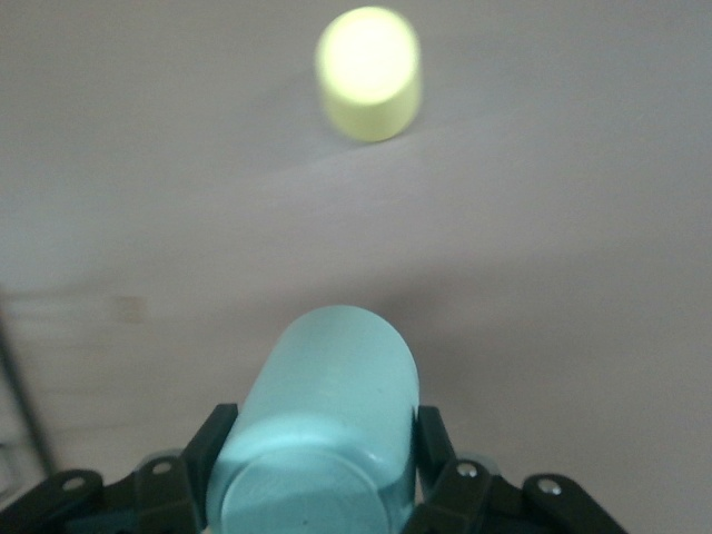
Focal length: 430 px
[request] Camera-to-point at x=305, y=261 range?
[reply] About 14.1 in from the camera.
[request] Depth estimate for the point at x=621, y=402, please.
[reply] About 14.1 in.
[request] From the viewpoint of this shot, is the point at x=585, y=214 under 30 in away? Yes or no?
[reply] Yes
[request] I'd like the distance from the camera to the point at x=306, y=452.
[reply] 4.6 in from the camera.
